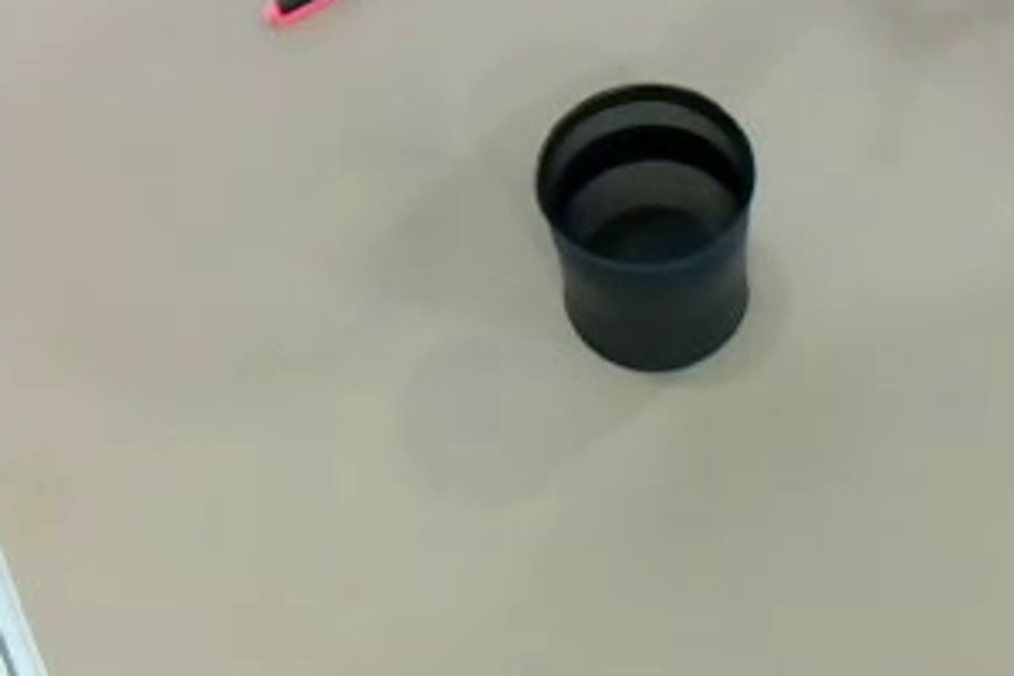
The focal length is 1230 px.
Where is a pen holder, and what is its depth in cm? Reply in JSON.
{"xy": [650, 170], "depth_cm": 49.6}
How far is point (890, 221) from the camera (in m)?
0.547
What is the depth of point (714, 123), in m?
0.462
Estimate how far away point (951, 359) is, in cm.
52.2
